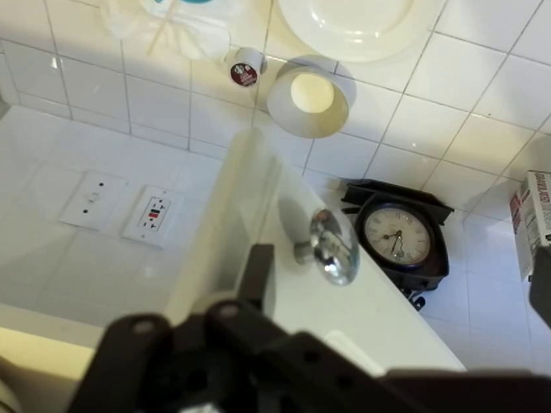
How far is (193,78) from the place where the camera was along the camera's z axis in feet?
2.63

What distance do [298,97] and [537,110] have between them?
0.36m

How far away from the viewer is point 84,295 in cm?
73.1

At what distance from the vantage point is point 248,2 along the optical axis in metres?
0.67

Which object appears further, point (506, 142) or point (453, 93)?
point (506, 142)

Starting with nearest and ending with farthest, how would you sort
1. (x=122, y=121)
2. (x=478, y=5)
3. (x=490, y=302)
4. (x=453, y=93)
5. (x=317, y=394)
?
(x=317, y=394)
(x=478, y=5)
(x=453, y=93)
(x=490, y=302)
(x=122, y=121)

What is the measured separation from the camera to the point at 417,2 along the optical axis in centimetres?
60.9

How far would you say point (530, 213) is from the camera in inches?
29.94

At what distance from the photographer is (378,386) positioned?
8.2 cm

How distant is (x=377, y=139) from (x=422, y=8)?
0.25 meters

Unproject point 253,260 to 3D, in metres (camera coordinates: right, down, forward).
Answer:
(-0.006, 0.016, 0.144)

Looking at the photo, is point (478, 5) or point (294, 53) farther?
point (294, 53)

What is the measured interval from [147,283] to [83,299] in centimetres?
9.1

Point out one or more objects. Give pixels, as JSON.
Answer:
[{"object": "knob", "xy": [335, 246]}]

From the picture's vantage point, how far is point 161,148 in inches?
36.53

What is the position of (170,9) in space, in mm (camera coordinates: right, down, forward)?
(-137, -259, 650)

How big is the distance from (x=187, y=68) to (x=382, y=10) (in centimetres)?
32.3

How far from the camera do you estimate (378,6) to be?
2.059 ft
